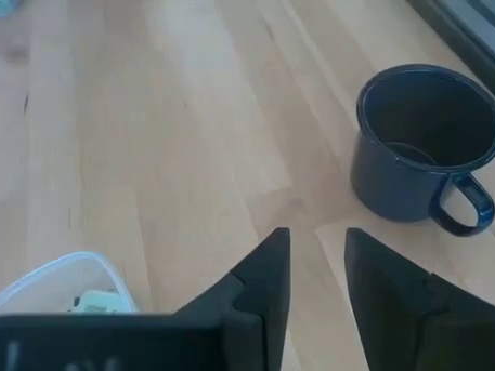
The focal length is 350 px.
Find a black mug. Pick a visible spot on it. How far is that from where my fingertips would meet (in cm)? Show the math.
Where the fingertips would meet: at (319, 254), depth ~ 10.9 cm
Black mug: at (431, 134), depth ~ 30.9 cm
Forward = object depth - fingertip depth = 30.9 - 10.9 = 20.0 cm
Right of the fingertips ~ 11.9 cm
Down from the fingertips ~ -7.2 cm
Total distance = sqrt(forward**2 + right**2 + down**2) = sqrt(20.0**2 + 11.9**2 + (-7.2)**2) = 24.4 cm
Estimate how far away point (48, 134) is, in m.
0.356
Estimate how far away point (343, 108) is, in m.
0.372
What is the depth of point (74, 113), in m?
0.371
